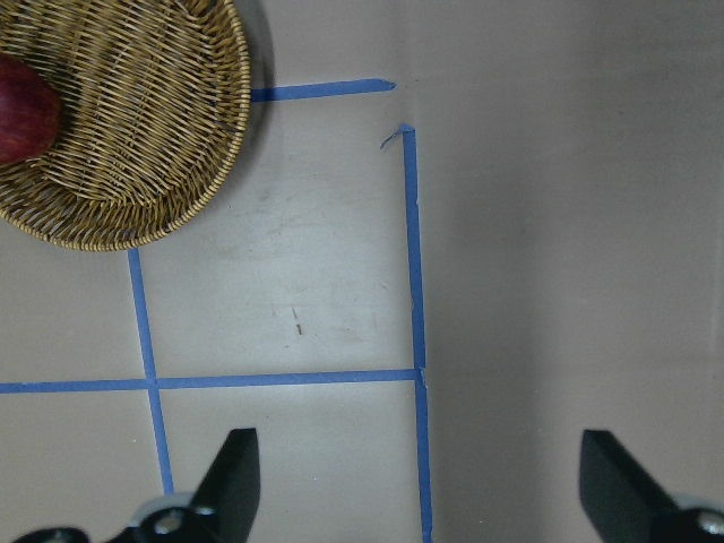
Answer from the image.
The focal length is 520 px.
### Range to the spot at pixel (302, 468)? Answer in centimeters. Reply in plain English.
46.7 centimetres or so.

### Between the spot at pixel (25, 525) and the spot at pixel (155, 226), which is further from where the shot was taken? Reply in plain English.
The spot at pixel (25, 525) is the farther one.

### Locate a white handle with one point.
I'd need a view that shows the white handle, and this one doesn't.

